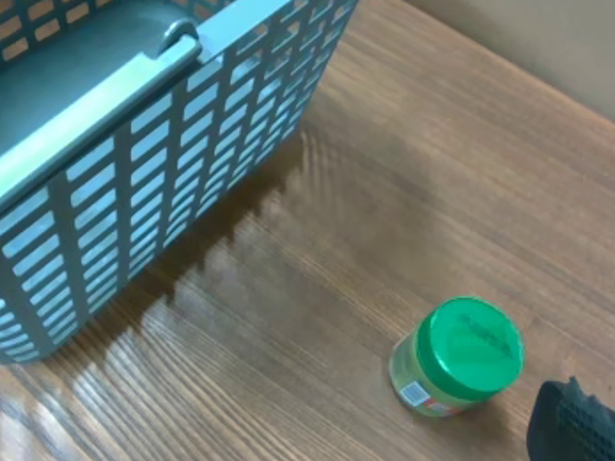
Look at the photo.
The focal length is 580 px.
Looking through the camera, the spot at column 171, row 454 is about 16 inches away.
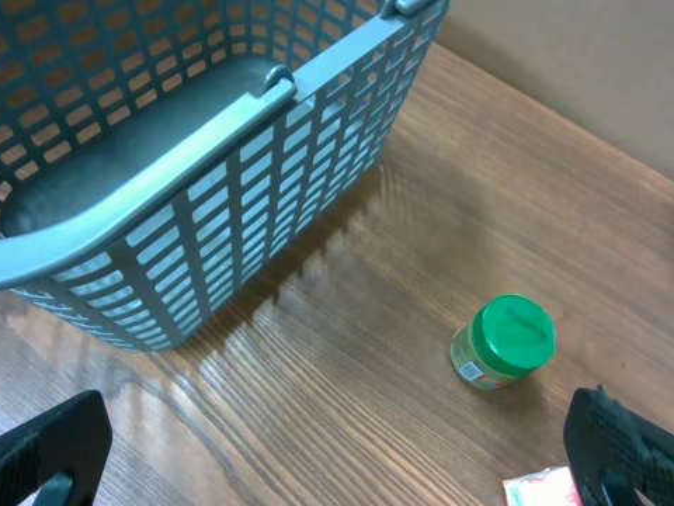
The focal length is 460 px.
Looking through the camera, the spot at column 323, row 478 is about 15 inches away.
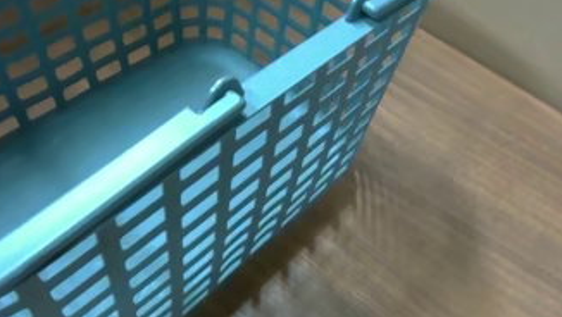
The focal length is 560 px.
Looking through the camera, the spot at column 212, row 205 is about 12 inches away.
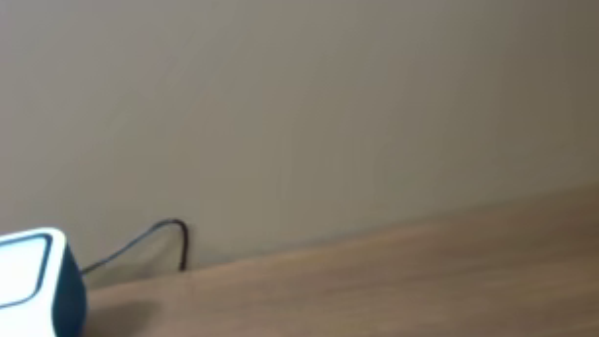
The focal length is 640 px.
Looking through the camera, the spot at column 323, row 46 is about 23 inches away.
